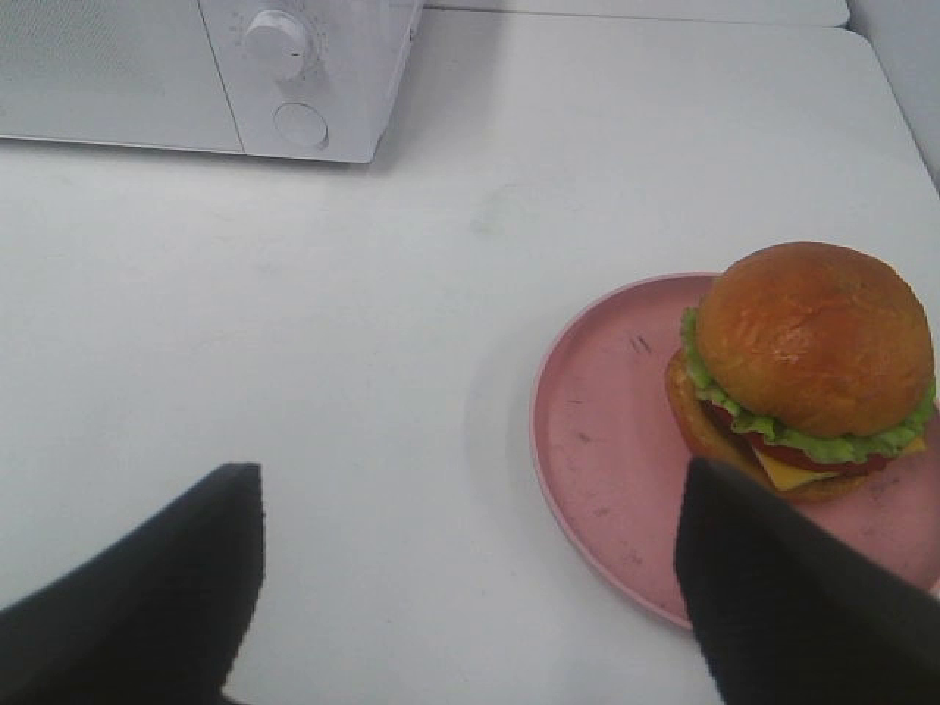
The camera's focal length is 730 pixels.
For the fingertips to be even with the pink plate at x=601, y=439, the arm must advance 23.4 cm.
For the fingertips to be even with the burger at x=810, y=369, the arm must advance 16.0 cm.
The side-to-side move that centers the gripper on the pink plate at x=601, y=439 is 7.3 cm to the right.
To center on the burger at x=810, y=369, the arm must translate right.
